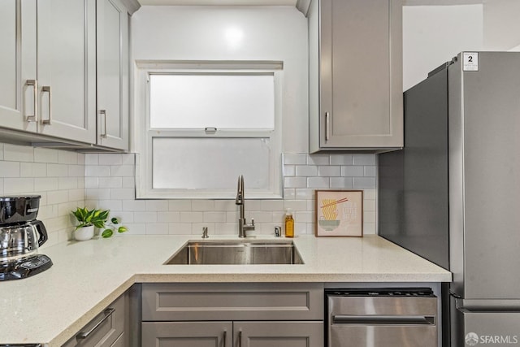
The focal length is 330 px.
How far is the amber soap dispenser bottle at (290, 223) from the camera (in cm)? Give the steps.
Edges: (289, 209), (289, 237)
True size ~ 18.3 cm
Size in the image = 237 - 209 = 28 px
Depth = focal length * true size / size in the image = 330 * 18.3 / 28 = 215.7 cm
